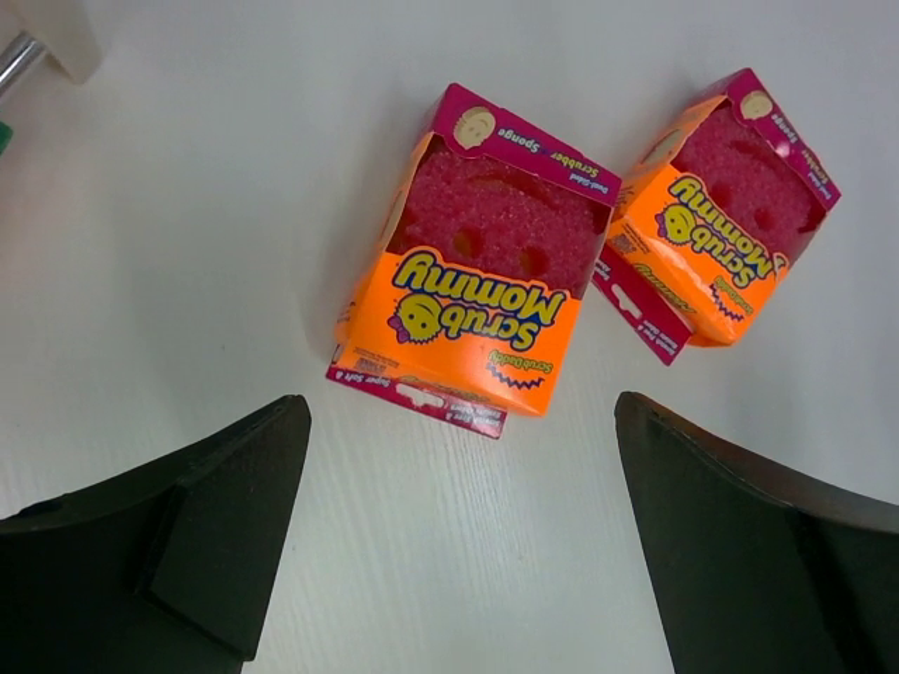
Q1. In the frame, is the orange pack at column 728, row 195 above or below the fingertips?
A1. Above

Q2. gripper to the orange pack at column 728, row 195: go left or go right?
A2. Right

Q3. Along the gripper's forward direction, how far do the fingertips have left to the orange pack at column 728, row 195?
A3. Roughly 18.4 cm

